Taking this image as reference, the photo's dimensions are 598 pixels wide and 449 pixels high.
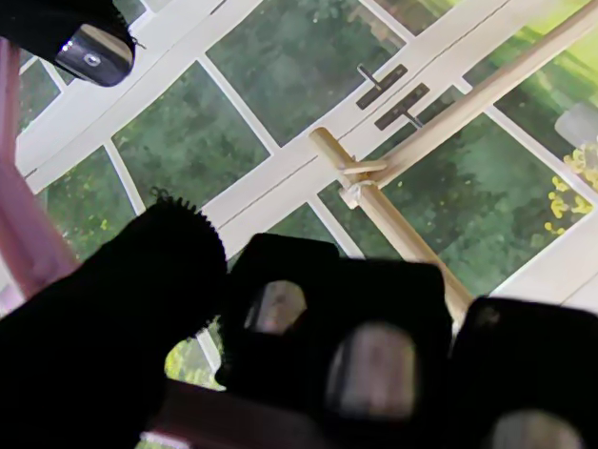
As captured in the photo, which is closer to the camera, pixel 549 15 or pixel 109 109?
pixel 549 15

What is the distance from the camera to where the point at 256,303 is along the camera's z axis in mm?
80

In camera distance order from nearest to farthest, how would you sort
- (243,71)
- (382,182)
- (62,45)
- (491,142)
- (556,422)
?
(556,422) → (62,45) → (382,182) → (491,142) → (243,71)

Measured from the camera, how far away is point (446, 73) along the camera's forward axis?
59.0 centimetres

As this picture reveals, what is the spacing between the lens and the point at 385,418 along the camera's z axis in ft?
0.205

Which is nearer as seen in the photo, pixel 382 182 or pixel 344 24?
pixel 382 182

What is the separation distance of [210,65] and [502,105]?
384 mm

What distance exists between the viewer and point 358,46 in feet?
2.114

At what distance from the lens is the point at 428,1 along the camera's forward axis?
633 millimetres

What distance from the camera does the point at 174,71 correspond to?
2.402ft

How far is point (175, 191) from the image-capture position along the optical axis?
2.183 ft

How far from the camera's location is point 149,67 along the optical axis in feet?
2.465

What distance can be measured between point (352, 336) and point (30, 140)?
0.831m

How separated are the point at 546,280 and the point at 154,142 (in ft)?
1.667

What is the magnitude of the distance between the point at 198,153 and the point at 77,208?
18.4 centimetres

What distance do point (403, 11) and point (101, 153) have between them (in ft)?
1.443

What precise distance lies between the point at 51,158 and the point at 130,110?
13.5 centimetres

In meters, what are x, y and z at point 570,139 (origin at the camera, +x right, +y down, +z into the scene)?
(0.280, -0.087, 0.518)

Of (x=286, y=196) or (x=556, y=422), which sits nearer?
(x=556, y=422)

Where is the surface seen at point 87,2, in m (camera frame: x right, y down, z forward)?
(-0.053, -0.056, 0.137)

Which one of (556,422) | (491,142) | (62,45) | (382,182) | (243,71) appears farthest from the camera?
(243,71)

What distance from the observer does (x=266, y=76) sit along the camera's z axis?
67.6cm

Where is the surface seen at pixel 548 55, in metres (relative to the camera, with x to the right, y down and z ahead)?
(0.158, -0.107, 0.321)
